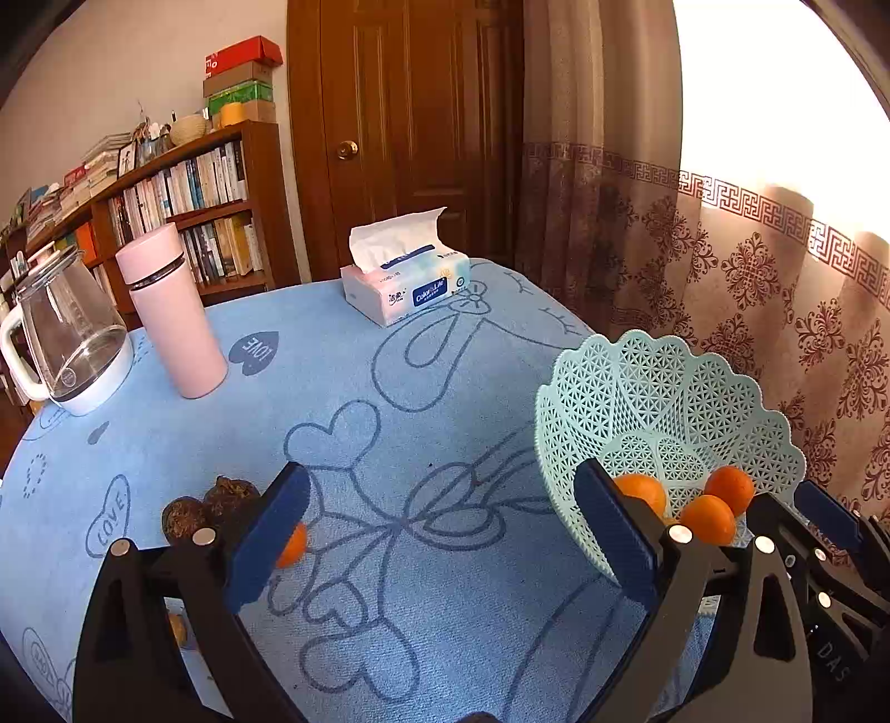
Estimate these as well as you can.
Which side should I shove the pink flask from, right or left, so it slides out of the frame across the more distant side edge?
left
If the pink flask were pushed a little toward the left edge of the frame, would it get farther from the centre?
yes
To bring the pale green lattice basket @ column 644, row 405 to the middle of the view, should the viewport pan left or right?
right
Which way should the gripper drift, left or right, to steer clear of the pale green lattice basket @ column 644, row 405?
left
